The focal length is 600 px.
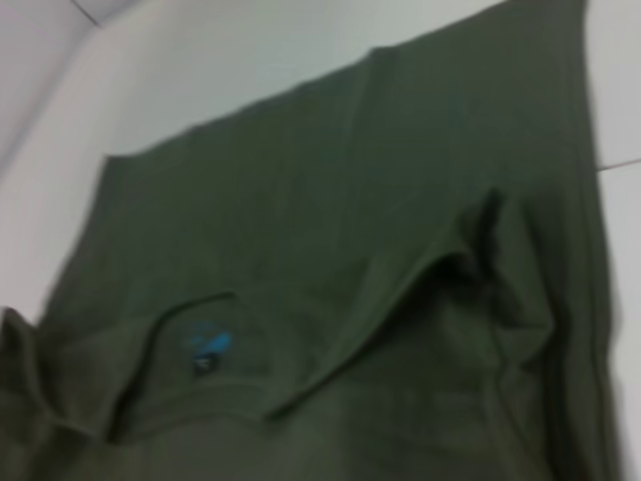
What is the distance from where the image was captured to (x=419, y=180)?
0.411 meters

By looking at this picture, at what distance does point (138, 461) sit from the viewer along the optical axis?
406 millimetres

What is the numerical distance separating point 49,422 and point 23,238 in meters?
0.319

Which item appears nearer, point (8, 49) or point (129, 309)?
point (129, 309)

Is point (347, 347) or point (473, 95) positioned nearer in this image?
point (347, 347)

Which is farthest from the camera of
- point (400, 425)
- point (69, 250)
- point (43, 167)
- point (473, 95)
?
point (43, 167)

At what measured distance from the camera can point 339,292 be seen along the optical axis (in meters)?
0.394

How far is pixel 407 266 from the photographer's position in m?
0.375

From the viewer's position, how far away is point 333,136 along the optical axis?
0.496 meters

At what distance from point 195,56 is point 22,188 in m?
0.304

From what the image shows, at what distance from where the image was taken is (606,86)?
368 millimetres

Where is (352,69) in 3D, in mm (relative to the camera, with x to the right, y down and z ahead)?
(22, -153, 539)

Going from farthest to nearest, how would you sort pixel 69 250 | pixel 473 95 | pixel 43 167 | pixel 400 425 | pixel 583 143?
pixel 43 167 > pixel 69 250 > pixel 473 95 > pixel 583 143 > pixel 400 425

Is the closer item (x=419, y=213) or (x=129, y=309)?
(x=419, y=213)

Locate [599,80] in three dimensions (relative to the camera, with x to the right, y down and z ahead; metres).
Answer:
(0.166, -0.099, 0.373)

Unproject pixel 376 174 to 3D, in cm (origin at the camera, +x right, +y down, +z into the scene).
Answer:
(3.6, -4.9, 44.0)

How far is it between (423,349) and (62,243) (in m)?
0.476

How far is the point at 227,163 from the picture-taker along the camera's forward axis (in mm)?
566

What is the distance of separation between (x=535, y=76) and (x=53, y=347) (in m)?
0.454

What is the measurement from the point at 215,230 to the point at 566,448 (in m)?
0.332

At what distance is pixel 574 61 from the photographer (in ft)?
1.293

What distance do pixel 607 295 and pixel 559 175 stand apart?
8.4 centimetres

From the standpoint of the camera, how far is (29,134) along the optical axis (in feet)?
3.109
